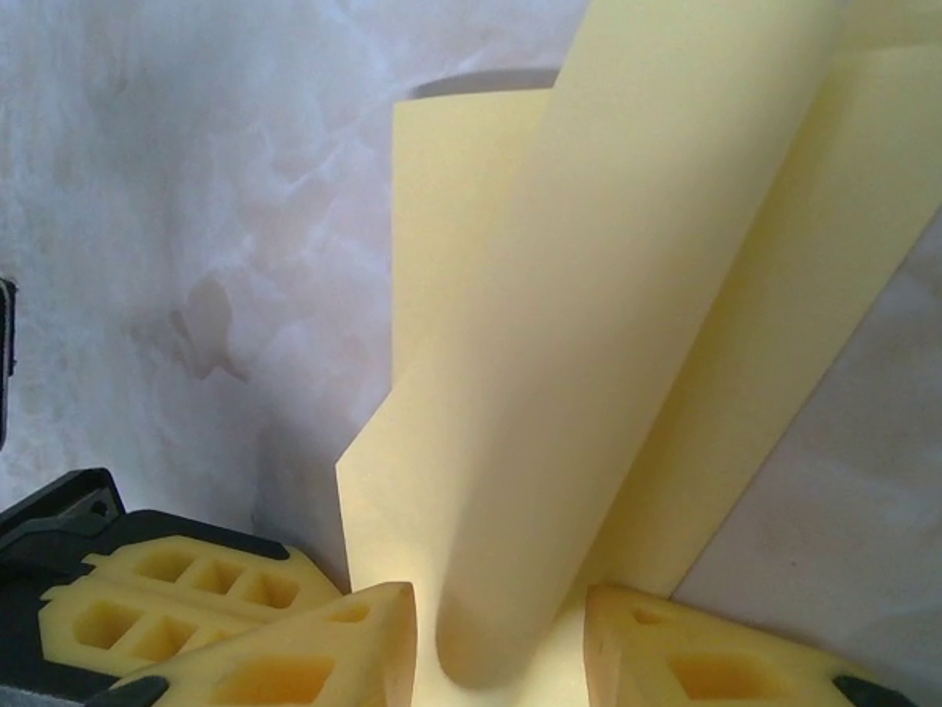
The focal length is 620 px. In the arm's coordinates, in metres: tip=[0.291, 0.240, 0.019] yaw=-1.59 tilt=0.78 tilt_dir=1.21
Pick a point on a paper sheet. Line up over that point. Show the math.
Paper sheet: pixel (873, 93)
Where the gripper would land: (505, 614)
Error right in the image: about 0.040 m
Error up in the image: about 0.069 m
Image right, in the arm's axes = (cos(yaw), sin(yaw)) = (cos(-1.59), sin(-1.59)) = (-0.019, -1.000)
Image up, in the arm's axes = (-sin(yaw), cos(yaw)) = (1.000, -0.019)
Move = error right * image right + error up * image up = 0.040 * (-0.019, -1.000) + 0.069 * (1.000, -0.019) = (0.068, -0.041) m
Goal = tip + move = (0.291, 0.240) + (0.068, -0.041) = (0.359, 0.199) m
Distance to move = sqrt(0.068^2 + (-0.041)^2) = 0.079 m
Lined up before moving (within 0.02 m)? 0.079 >= 0.02, so no
